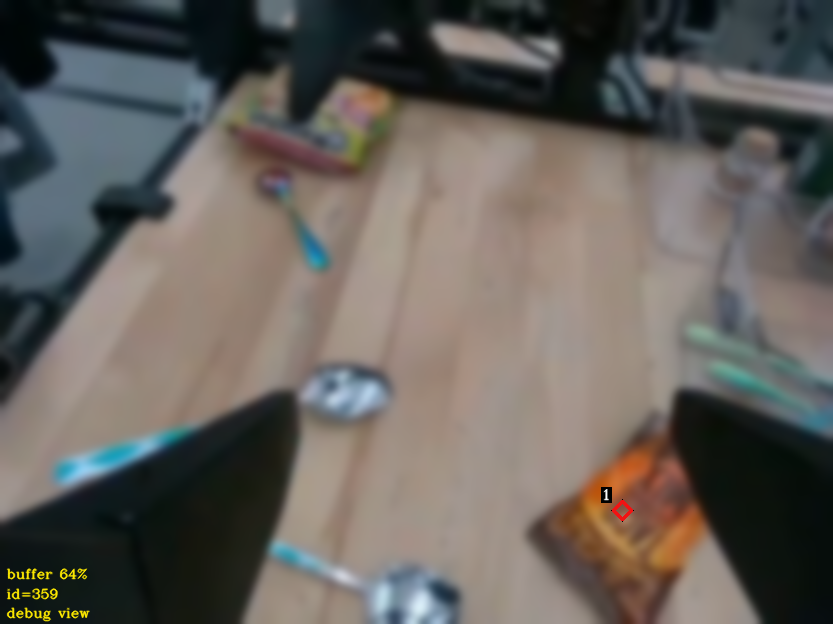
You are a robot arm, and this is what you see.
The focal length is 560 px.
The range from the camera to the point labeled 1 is 0.32 meters.
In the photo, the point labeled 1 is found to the right of the gripper.
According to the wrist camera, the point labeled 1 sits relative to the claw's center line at 0.16 meters down.
